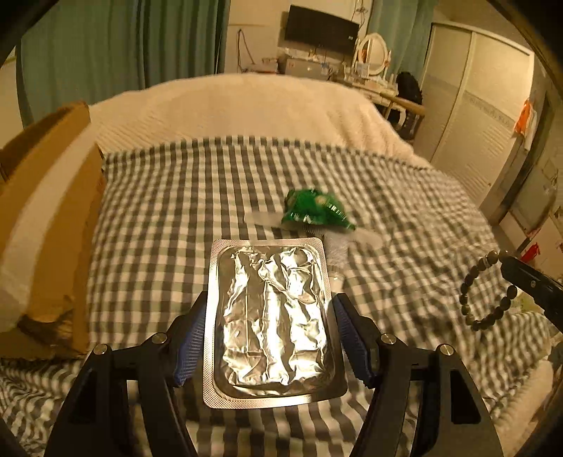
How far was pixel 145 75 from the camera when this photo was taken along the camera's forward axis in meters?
1.464

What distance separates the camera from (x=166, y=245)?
202 mm

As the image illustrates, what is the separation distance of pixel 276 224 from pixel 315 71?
1984 millimetres

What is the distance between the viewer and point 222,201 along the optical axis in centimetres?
25.8

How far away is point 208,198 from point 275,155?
128 millimetres

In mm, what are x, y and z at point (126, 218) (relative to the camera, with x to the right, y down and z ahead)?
(-177, -26, 218)

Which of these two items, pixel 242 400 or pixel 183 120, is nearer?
pixel 242 400

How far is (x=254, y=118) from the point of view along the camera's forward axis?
1.181ft

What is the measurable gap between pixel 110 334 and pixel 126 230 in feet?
0.395

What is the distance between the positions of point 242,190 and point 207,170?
0.212ft

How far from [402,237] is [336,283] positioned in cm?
14.4

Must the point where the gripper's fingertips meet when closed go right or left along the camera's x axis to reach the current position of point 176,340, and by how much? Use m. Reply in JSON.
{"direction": "left", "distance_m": 0.038}

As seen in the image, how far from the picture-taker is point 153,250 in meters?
0.195

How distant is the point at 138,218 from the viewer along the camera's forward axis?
0.220 m

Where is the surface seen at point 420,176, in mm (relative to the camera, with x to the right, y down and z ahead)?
(303, -132, 358)

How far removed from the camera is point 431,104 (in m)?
1.634

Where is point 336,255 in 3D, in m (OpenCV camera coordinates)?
(0.064, 0.016, 0.214)

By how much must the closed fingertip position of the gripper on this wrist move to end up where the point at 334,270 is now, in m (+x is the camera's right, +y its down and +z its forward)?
(0.059, -0.005, 0.069)

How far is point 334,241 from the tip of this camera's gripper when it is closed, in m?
0.123

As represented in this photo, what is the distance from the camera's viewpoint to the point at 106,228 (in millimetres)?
208

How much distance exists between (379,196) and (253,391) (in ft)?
1.036

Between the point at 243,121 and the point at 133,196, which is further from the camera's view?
the point at 243,121

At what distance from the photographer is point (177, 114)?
34.1 centimetres

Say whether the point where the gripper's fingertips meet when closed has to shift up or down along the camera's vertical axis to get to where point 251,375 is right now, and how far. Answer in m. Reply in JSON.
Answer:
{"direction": "down", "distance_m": 0.027}

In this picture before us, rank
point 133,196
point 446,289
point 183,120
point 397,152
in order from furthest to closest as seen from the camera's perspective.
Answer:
1. point 397,152
2. point 183,120
3. point 133,196
4. point 446,289

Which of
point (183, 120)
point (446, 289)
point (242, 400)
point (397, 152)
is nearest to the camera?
point (242, 400)

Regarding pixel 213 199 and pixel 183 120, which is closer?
pixel 213 199
